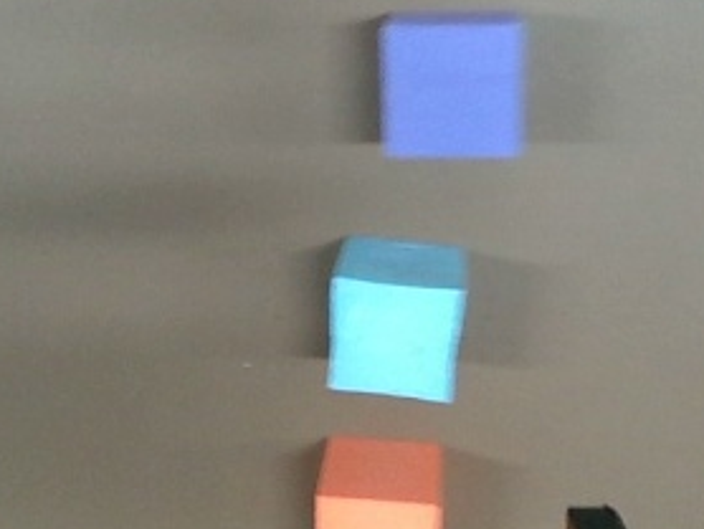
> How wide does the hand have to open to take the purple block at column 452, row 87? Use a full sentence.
For the purple block at column 452, row 87, the width is 63 millimeters.
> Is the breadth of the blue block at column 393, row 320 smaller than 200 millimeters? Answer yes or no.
yes
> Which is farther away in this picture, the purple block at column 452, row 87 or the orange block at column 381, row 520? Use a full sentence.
Of the purple block at column 452, row 87 and the orange block at column 381, row 520, the one sitting further away is the orange block.
